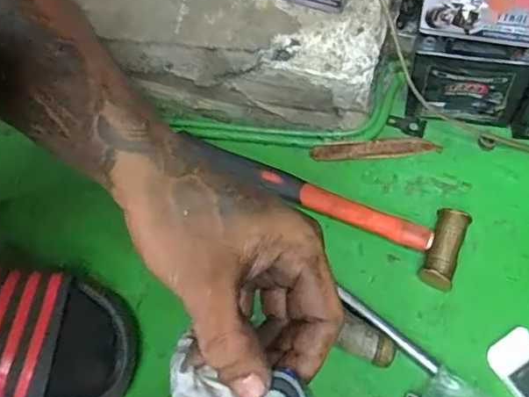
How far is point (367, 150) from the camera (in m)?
0.580
